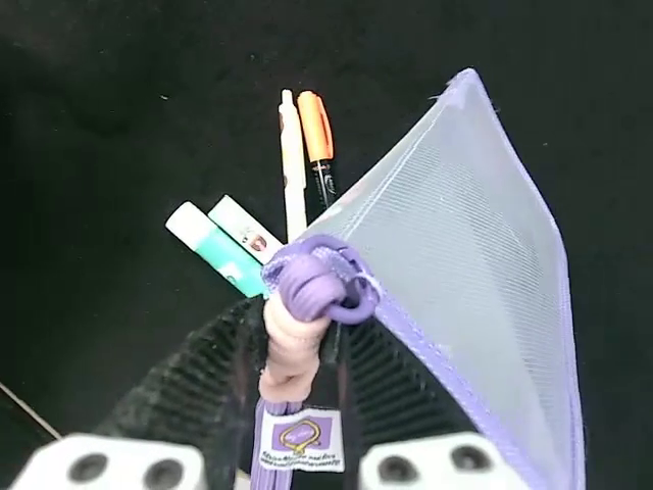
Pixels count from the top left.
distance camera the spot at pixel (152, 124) 10.8 in
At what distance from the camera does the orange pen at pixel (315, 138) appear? 11.1 in
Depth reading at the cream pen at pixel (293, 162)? 11.0 in
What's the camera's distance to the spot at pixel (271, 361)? 4.9 in
